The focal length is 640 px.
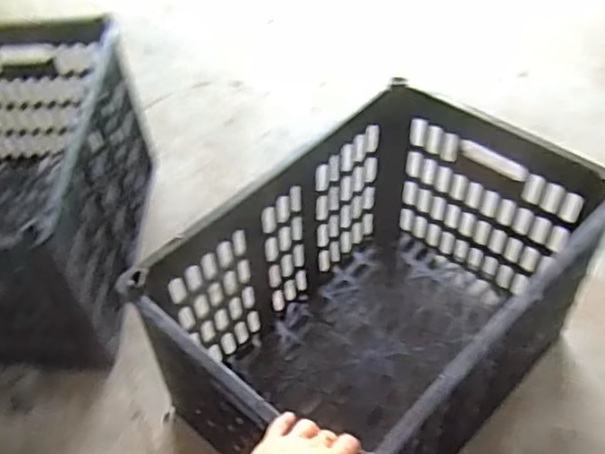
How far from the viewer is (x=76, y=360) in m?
0.930

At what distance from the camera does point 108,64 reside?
99.6cm

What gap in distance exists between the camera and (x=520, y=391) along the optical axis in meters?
0.885

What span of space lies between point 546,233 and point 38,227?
634 millimetres

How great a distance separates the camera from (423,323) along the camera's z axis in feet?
3.120

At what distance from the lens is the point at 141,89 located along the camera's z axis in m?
1.405

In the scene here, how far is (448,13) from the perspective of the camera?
1508 mm

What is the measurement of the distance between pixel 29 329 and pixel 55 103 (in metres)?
0.474

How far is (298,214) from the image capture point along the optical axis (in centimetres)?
87.7

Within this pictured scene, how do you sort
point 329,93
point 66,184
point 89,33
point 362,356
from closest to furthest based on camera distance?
point 66,184
point 362,356
point 89,33
point 329,93

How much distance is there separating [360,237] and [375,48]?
0.550 meters

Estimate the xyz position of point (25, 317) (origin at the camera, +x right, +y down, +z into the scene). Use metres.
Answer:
(-0.382, 0.125, 0.857)

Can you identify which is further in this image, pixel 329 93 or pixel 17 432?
pixel 329 93

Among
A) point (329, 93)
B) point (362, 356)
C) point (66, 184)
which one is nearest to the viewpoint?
point (66, 184)

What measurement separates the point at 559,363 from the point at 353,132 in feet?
1.425

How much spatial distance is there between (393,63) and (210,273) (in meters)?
0.766

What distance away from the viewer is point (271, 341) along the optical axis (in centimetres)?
93.4

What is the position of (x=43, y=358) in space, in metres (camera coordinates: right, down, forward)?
(-0.388, 0.196, 0.923)

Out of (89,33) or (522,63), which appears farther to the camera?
(522,63)

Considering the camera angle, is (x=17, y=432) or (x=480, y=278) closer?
(x=17, y=432)

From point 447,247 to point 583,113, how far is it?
0.483 metres

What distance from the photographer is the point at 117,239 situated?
1.032 meters

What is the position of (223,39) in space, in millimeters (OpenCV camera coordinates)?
(-184, -415, 1529)
